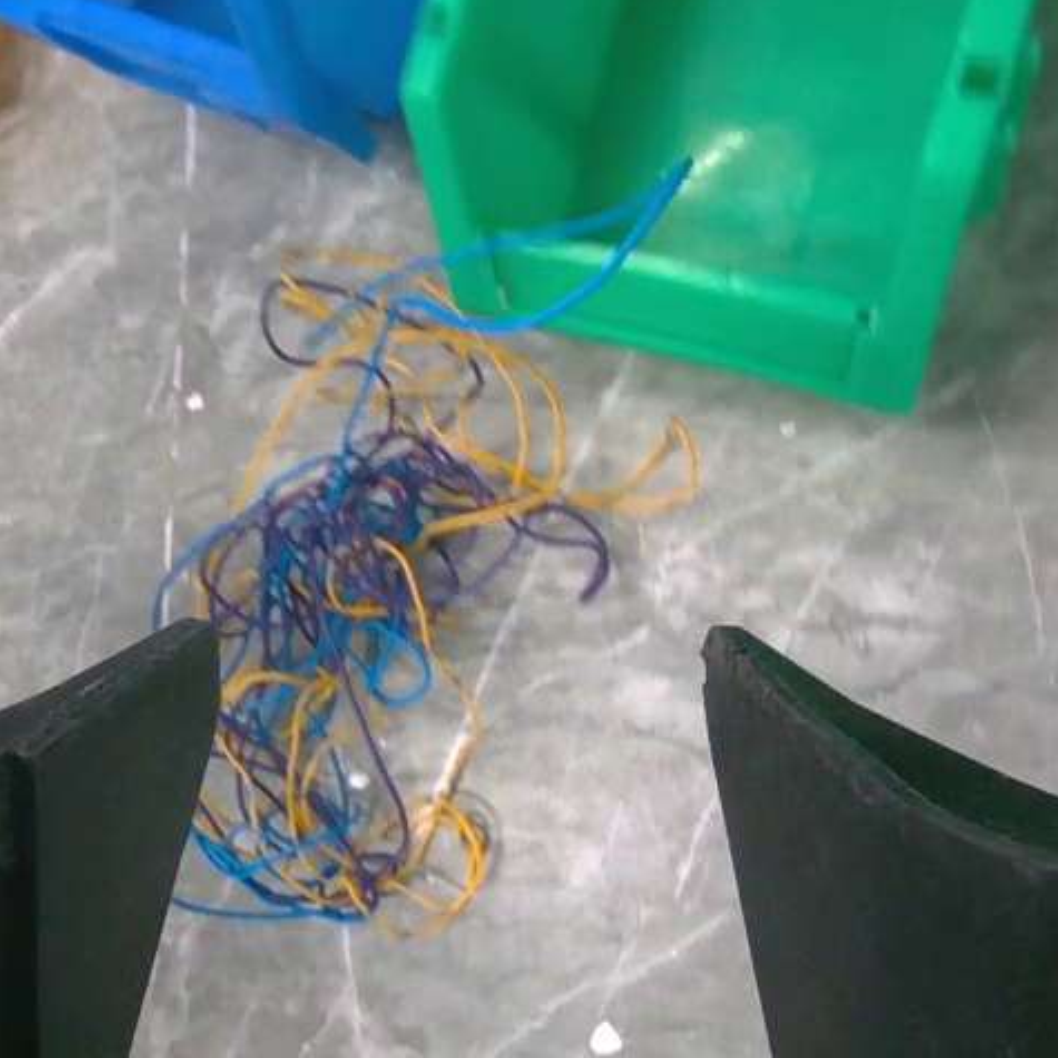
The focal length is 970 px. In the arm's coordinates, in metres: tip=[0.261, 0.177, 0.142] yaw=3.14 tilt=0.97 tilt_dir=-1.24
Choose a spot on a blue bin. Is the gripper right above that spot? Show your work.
Blue bin: pixel (283, 56)
Where the gripper would land: (685, 594)
Error right in the picture: about -0.079 m
Error up in the picture: about 0.136 m
Picture right, in the arm's axes = (cos(yaw), sin(yaw)) = (cos(3.14), sin(3.14)) = (-1.000, 0.002)
Picture up, in the arm's axes = (-sin(yaw), cos(yaw)) = (-0.002, -1.000)
Move = error right * picture right + error up * picture up = -0.079 * (-1.000, 0.002) + 0.136 * (-0.002, -1.000) = (0.079, -0.136) m
New position = tip + move = (0.261, 0.177) + (0.079, -0.136) = (0.340, 0.041) m
Length of the move = sqrt(0.079^2 + (-0.136)^2) = 0.157 m
Lined up (within 0.02 m)? 0.157 >= 0.02, so no
